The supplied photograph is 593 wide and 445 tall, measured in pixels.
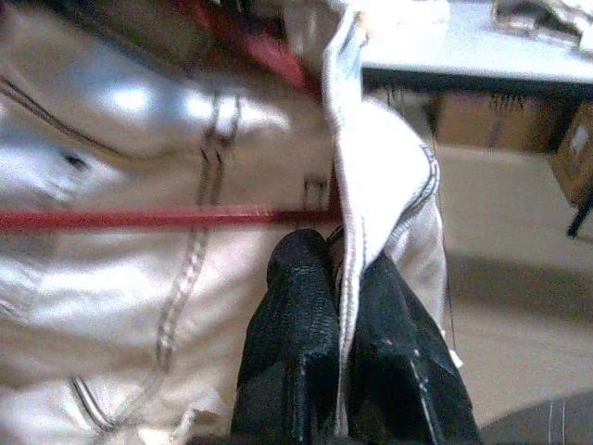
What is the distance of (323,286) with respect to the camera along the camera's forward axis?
67mm

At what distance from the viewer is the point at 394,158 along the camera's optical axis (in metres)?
0.081

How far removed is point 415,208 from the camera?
0.085 meters

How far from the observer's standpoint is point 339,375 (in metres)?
0.065

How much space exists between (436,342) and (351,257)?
0.062 feet

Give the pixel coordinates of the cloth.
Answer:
[380,158]

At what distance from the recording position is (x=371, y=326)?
0.200ft

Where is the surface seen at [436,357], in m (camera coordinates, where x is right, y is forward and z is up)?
(0.021, 0.057, -0.021)

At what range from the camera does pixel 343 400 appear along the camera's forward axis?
0.217 ft

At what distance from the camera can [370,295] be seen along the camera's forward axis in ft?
0.215

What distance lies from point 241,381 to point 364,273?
2.8cm

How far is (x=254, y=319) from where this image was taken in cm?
6.6

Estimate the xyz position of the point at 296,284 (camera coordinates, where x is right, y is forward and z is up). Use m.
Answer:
(0.000, 0.066, -0.011)
